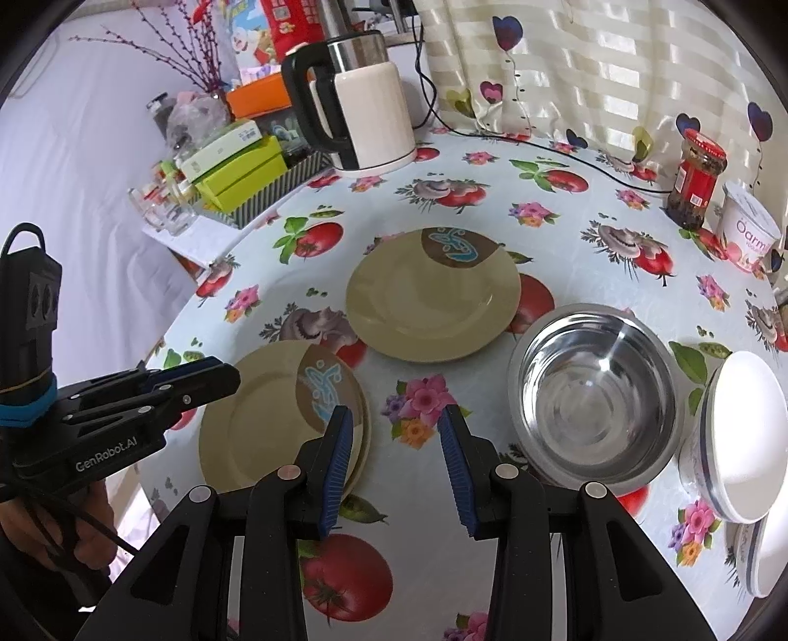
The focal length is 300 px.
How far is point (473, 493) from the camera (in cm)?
7.2
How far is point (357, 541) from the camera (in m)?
0.165
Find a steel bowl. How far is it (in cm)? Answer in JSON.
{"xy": [595, 406], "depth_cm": 17.7}
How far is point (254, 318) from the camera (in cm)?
30.1
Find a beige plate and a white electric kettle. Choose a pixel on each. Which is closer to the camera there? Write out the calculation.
Beige plate: pixel (433, 295), depth ≈ 25.6 cm
White electric kettle: pixel (351, 112), depth ≈ 33.8 cm
Comparison: 25.6 < 33.8
Answer: beige plate
